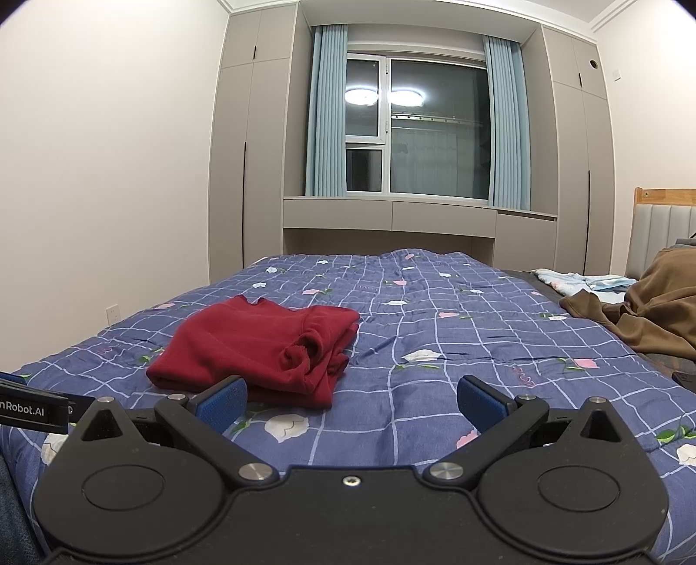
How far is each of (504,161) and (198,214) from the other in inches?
90.27

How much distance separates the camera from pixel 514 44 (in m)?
1.904

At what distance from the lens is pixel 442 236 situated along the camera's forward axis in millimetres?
2069

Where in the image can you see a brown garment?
(643,321)

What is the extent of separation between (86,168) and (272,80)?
1.392 meters

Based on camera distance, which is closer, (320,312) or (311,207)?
(320,312)

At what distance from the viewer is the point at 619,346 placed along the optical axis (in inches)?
16.46

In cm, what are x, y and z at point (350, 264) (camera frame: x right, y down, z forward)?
(-0.7, -13.6, 129.8)

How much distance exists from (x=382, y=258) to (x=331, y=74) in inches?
69.33

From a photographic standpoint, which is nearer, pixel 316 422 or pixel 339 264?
pixel 316 422

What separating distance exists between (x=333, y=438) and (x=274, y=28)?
257.4cm

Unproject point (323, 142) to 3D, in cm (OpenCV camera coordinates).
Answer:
(-22.0, -120.0, 229.0)

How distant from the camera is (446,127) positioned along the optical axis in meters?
2.473

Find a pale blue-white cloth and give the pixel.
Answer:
[578, 280]

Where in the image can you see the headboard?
(661, 217)

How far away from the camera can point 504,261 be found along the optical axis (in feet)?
6.456

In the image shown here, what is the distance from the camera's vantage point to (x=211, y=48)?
161.2 cm

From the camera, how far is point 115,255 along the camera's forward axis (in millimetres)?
1211

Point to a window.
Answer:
[413, 139]

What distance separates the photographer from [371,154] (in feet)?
8.240

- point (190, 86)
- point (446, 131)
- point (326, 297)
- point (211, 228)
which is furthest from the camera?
point (446, 131)
